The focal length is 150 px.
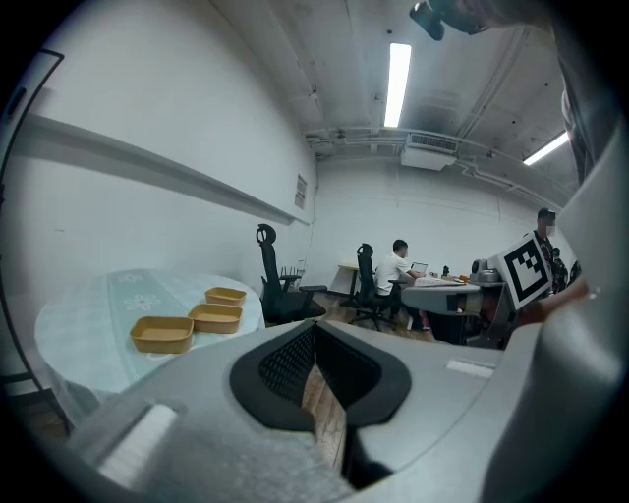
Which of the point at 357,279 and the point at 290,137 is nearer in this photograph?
the point at 290,137

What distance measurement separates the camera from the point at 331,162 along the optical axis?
125.44 inches

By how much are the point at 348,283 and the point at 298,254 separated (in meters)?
1.176

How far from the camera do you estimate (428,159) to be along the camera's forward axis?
212.2 cm

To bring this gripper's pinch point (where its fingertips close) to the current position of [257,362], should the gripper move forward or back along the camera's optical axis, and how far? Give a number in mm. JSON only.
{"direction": "back", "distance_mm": 57}

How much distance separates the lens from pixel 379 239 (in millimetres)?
2841

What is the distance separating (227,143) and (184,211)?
69.2cm

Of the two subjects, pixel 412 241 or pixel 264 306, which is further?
pixel 412 241

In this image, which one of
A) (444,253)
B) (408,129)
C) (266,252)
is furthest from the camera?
(444,253)

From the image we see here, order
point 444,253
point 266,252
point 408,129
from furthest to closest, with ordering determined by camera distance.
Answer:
point 444,253
point 408,129
point 266,252

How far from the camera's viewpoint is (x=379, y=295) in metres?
1.839

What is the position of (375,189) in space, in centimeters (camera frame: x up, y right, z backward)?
(128.6, 130.5, -290.5)

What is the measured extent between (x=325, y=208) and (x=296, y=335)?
3247 millimetres

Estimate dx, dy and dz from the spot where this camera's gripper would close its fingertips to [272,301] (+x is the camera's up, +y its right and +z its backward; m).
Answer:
(-0.373, -0.352, -1.047)

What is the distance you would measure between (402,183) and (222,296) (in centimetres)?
353.9

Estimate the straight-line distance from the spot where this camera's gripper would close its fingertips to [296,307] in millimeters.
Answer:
1205

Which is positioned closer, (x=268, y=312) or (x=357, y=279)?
(x=268, y=312)

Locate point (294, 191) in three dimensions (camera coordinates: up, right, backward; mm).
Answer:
(968, -337, -2354)

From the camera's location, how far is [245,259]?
66.47 inches

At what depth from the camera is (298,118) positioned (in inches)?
81.17

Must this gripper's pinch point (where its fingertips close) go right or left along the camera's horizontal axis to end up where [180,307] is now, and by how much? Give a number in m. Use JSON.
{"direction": "left", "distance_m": 0.537}

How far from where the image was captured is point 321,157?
312.7cm

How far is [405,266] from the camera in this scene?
74.44 inches

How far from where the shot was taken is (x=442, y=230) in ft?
8.130

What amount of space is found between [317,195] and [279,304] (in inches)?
106.53

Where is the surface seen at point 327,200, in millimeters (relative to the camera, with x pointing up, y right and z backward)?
(1071, 289, -3178)

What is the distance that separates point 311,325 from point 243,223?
1.746 metres
